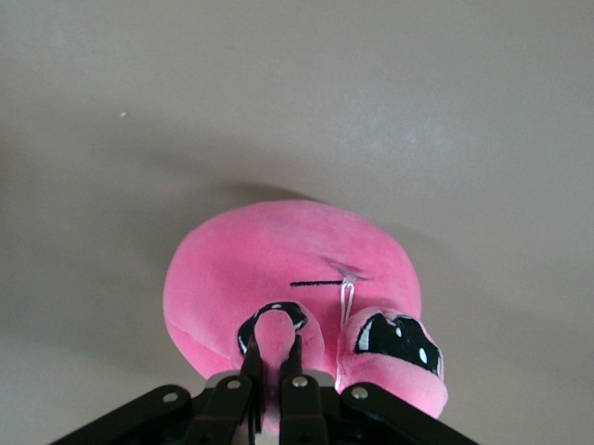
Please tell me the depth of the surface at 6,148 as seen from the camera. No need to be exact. 15in
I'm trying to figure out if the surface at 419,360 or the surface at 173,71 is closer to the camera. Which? The surface at 419,360
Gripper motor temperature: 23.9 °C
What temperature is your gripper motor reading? 23.9 °C
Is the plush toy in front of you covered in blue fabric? No, the plush toy's fabric is pink.
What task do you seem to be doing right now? Grasping a soft toy
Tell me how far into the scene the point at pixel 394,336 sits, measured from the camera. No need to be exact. 7in
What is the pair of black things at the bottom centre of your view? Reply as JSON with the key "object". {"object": "gripper fingers"}
